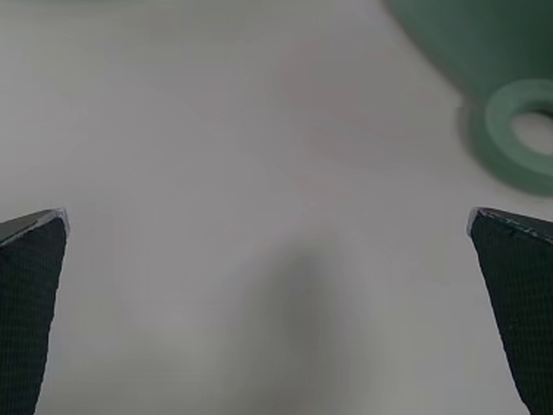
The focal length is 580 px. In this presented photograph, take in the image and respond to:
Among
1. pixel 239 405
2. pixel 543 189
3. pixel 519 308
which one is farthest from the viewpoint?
pixel 543 189

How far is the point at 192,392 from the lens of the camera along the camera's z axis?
12.3cm

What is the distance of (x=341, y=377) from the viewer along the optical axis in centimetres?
12.8

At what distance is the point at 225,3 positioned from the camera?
0.624 ft

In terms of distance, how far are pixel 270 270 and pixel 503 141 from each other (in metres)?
0.07

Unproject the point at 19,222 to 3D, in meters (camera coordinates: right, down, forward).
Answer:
(-0.040, 0.002, 0.086)

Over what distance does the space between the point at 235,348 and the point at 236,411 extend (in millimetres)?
14

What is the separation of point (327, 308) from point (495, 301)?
45 millimetres

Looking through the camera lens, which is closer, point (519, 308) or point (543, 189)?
point (519, 308)

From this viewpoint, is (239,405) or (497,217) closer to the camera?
(497,217)

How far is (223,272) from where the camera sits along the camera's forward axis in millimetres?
139

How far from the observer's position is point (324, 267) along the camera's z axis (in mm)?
142

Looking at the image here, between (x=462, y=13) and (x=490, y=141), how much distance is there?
51 mm

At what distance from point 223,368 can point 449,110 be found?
0.10 metres

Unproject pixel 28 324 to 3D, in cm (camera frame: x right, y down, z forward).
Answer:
(-3.5, 1.7, 7.9)

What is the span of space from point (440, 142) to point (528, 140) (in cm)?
2.4

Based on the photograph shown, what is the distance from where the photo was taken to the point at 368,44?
184 mm

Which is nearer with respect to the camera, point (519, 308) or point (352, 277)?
point (519, 308)

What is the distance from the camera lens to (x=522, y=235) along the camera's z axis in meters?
0.09

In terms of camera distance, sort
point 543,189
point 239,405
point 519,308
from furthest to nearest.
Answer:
point 543,189 → point 239,405 → point 519,308

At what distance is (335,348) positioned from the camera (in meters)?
0.13

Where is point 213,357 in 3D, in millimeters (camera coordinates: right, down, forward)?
(-14, 33, 129)

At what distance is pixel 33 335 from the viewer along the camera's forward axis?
0.263 ft
